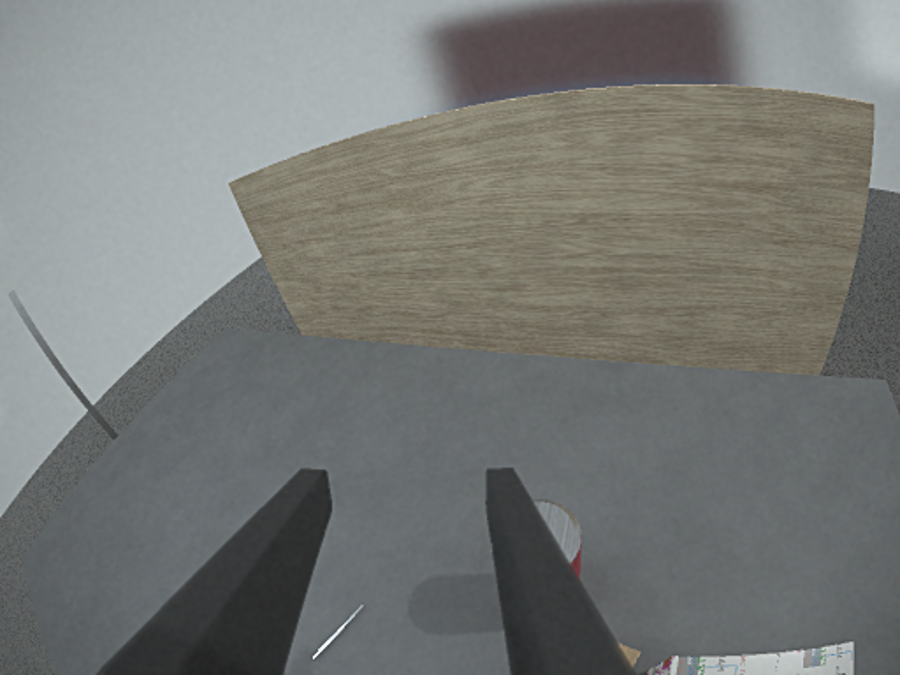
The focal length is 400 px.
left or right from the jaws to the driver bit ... Left
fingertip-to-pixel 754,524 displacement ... 290 mm right, 156 mm down, 132 mm forward
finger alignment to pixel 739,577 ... 256 mm right, 183 mm down
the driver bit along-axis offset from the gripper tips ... 149 mm
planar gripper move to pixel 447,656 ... 12 mm right, 247 mm down
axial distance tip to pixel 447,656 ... 119 mm
